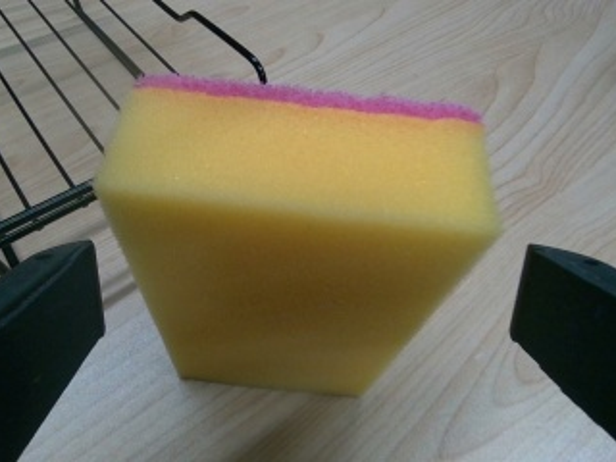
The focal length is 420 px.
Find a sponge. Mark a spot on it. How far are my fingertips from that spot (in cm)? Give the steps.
Where the fingertips would meet: pixel (299, 259), depth ≈ 11.4 cm
Sponge: pixel (299, 205), depth ≈ 7.0 cm
Ahead = object depth − fingertip depth = 7.0 − 11.4 = -4.4 cm
Right of the fingertips ≈ -0.4 cm
Down from the fingertips ≈ -1.2 cm
Total distance = √(ahead² + right² + down²) = √((-4.4)² + (-0.4)² + (-1.2)²) = 4.6 cm
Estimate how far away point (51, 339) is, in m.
0.071
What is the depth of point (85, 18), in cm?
28.5
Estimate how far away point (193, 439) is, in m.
0.147
